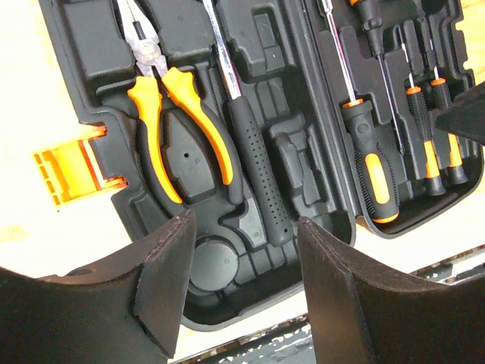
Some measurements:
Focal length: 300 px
Operator: If this photo were rotated 180 degrees, which side would the thin screwdriver at x=376, y=176 be on, left or right?
Robot: left
Operator: To push the pliers at x=140, y=34 aside, should the gripper travel along the right or left part of the frame?
Robot: left
Operator: From which side should air be blown at the pliers at x=140, y=34 to move it toward the photo's middle, left or right?
Robot: left
